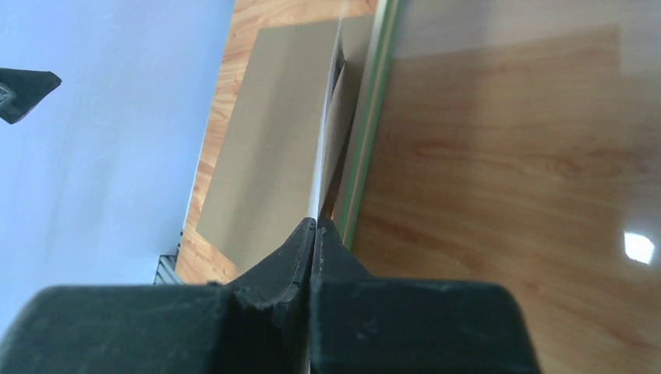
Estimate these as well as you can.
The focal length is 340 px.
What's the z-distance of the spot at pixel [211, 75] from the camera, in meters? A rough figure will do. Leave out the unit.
0.83
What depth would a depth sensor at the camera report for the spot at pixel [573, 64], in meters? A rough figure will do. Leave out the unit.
0.27
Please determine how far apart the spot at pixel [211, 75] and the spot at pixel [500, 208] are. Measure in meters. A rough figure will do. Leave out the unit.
0.75
